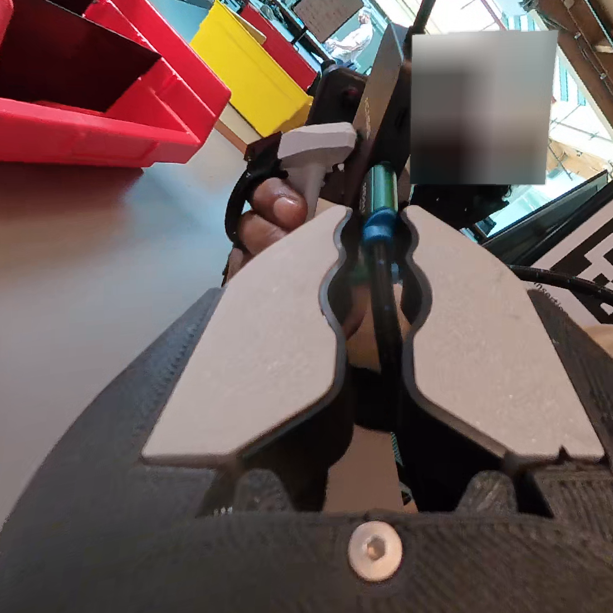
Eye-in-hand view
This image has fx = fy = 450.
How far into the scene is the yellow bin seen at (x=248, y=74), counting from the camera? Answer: 69.6 centimeters
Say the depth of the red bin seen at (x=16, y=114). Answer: 24.3 centimeters
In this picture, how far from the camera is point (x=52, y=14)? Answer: 29.1 centimeters
